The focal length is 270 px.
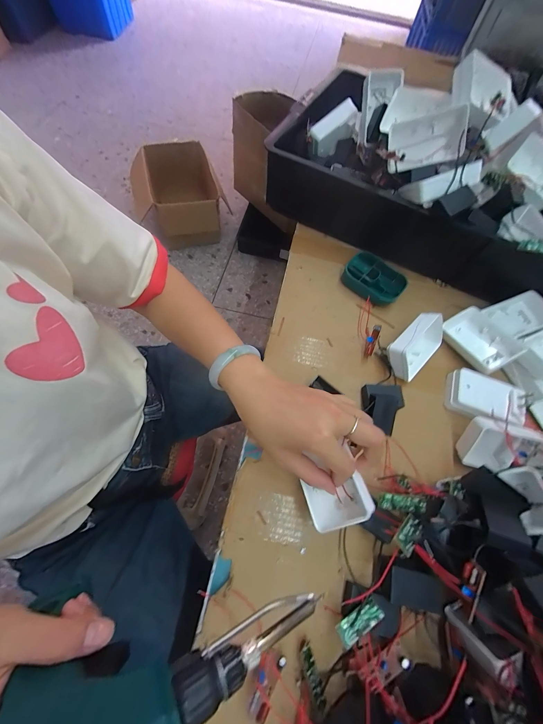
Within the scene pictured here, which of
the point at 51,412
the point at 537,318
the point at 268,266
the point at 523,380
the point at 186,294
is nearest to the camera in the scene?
the point at 51,412

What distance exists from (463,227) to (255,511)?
17.74 inches

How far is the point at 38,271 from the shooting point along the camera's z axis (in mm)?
204

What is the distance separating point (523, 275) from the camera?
0.39 metres

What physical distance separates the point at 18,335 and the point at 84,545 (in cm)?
33.8

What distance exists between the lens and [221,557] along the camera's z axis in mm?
272

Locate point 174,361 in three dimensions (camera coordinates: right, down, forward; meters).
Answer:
(-0.190, -0.001, 0.527)

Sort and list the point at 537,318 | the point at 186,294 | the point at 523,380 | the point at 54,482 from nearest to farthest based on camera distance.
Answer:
the point at 54,482 < the point at 186,294 < the point at 523,380 < the point at 537,318

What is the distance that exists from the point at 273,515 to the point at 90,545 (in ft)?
0.89

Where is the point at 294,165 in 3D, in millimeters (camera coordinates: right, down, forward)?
(34, -293, 400)

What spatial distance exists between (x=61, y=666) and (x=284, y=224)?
60.09 inches

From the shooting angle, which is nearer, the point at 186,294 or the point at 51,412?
the point at 51,412

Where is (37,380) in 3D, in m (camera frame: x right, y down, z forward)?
(-0.164, 0.013, 0.188)

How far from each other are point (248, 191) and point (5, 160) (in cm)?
135.6

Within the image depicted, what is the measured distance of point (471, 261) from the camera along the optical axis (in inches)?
15.96

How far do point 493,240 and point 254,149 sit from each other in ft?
3.56

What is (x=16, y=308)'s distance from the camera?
17.4 centimetres

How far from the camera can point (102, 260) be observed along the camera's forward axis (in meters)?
0.25

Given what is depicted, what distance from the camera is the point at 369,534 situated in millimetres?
291

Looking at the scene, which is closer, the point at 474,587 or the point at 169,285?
the point at 474,587

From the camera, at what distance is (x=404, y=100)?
38.4 centimetres

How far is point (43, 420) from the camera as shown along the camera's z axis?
0.669 ft
